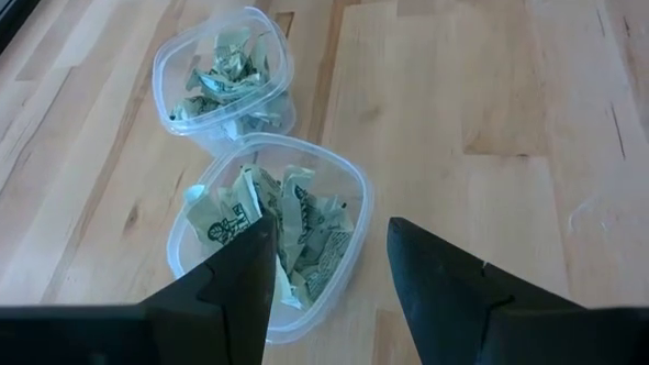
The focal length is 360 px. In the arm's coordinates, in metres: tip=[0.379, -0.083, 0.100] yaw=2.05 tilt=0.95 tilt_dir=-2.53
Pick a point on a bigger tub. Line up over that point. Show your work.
Bigger tub: pixel (306, 235)
Going straight down, the gripper lands at: (354, 303)
Offset right in the picture ≈ -0.018 m
Offset up in the picture ≈ 0.023 m
Picture right, in the arm's axes = (cos(yaw), sin(yaw)) = (cos(2.05), sin(2.05)) = (-0.461, 0.887)
Picture up, in the arm's axes = (-sin(yaw), cos(yaw)) = (-0.887, -0.461)
Move = offset right * picture right + offset up * picture up = -0.018 * (-0.461, 0.887) + 0.023 * (-0.887, -0.461) = (-0.012, -0.027) m
Target = tip + move = (0.379, -0.083) + (-0.012, -0.027) = (0.367, -0.110) m
Length of the move = sqrt((-0.012)^2 + (-0.027)^2) = 0.030 m
Lined up before moving (within 0.02 m)? 0.030 >= 0.02, so no
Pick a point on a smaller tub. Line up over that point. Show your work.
Smaller tub: pixel (223, 70)
Going straight down, the gripper lands at: (354, 303)
Offset right in the picture ≈ -0.065 m
Offset up in the picture ≈ 0.126 m
Picture right, in the arm's axes = (cos(yaw), sin(yaw)) = (cos(2.05), sin(2.05)) = (-0.461, 0.887)
Picture up, in the arm's axes = (-sin(yaw), cos(yaw)) = (-0.887, -0.461)
Move = offset right * picture right + offset up * picture up = -0.065 * (-0.461, 0.887) + 0.126 * (-0.887, -0.461) = (-0.082, -0.116) m
Target = tip + move = (0.379, -0.083) + (-0.082, -0.116) = (0.297, -0.199) m
Length of the move = sqrt((-0.082)^2 + (-0.116)^2) = 0.142 m
Lined up before moving (within 0.02 m)? 0.142 >= 0.02, so no
